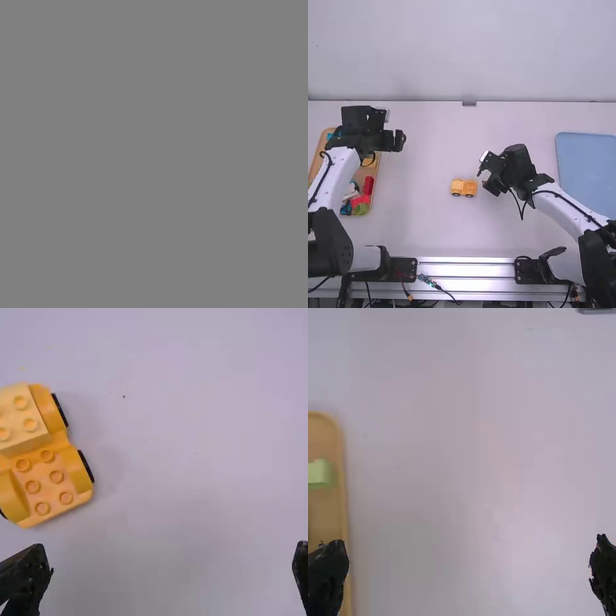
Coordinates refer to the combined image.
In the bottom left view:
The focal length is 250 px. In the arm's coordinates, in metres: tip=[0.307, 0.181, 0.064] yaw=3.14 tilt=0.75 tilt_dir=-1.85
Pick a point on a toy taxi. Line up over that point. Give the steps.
Toy taxi: at (27, 452)
Where the gripper would land: (137, 545)
Offset right in the image ≈ -0.078 m
Offset up in the image ≈ 0.062 m
Image right, in the arm's axes = (cos(yaw), sin(yaw)) = (cos(3.14), sin(3.14)) = (-1.000, 0.002)
Image up, in the arm's axes = (-sin(yaw), cos(yaw)) = (-0.002, -1.000)
Move = offset right × image right + offset up × image up = -0.078 × (-1.000, 0.002) + 0.062 × (-0.002, -1.000) = (0.078, -0.062) m
Target = tip + move = (0.307, 0.181) + (0.078, -0.062) = (0.385, 0.119) m
Length of the move = √(0.078² + (-0.062)²) = 0.100 m
Lined up before the move (within 0.02 m)? 0.100 ≥ 0.02, so no
